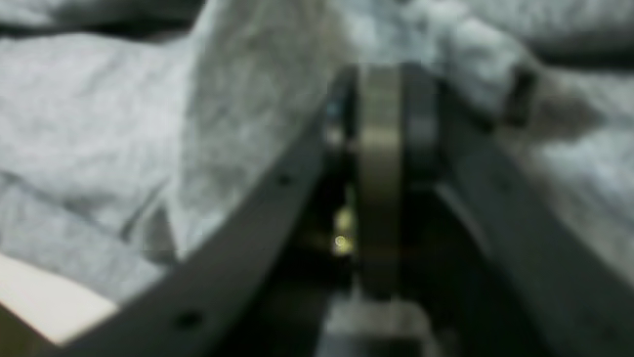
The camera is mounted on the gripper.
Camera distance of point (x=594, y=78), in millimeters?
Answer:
It's about 98 mm away.
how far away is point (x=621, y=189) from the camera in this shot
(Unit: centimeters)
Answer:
It's roughly 9.4 cm from the lens.
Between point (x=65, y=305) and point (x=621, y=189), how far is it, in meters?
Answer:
About 0.174 m apart.
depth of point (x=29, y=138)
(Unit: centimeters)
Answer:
About 18.0 cm from the camera.
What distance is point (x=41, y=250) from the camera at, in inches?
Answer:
The camera is 7.1 in from point (x=41, y=250).
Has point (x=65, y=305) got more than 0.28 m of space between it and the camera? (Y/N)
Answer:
N.
